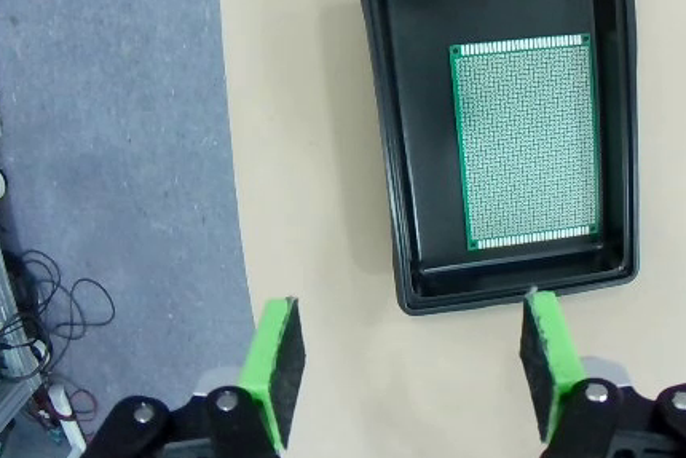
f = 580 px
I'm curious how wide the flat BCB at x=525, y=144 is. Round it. 3 in
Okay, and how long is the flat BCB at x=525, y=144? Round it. 5 in
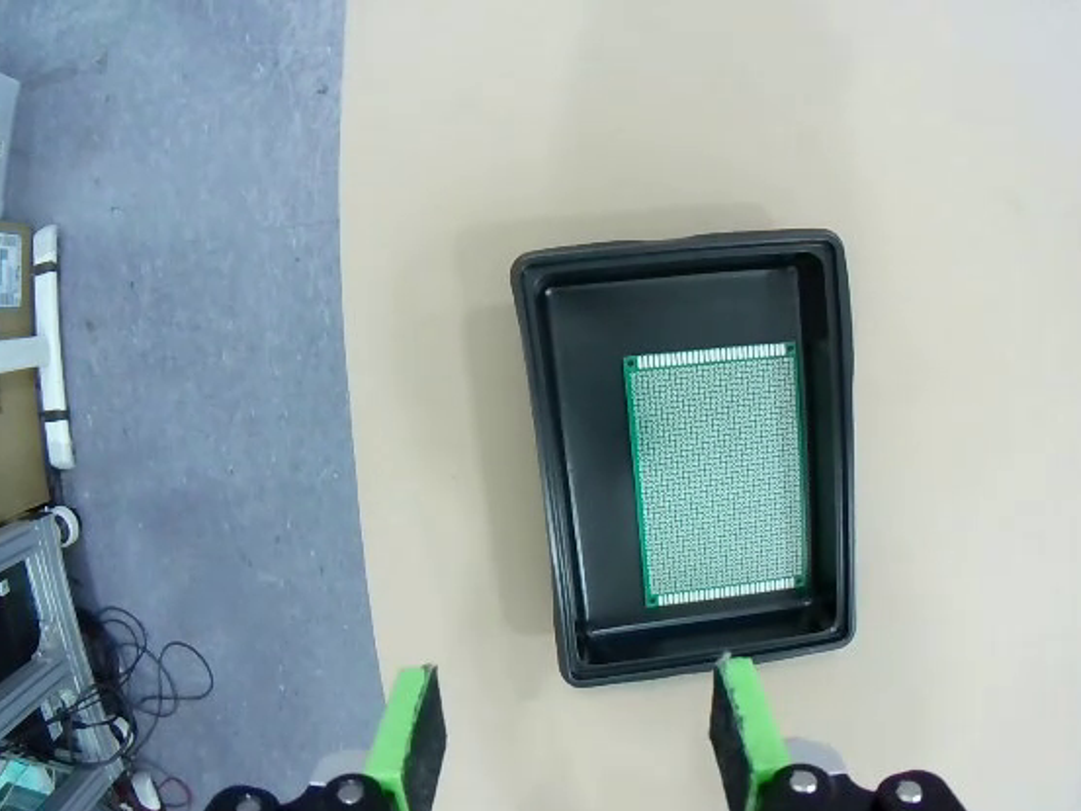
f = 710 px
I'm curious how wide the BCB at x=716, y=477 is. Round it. 3 in
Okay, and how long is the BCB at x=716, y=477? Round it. 5 in
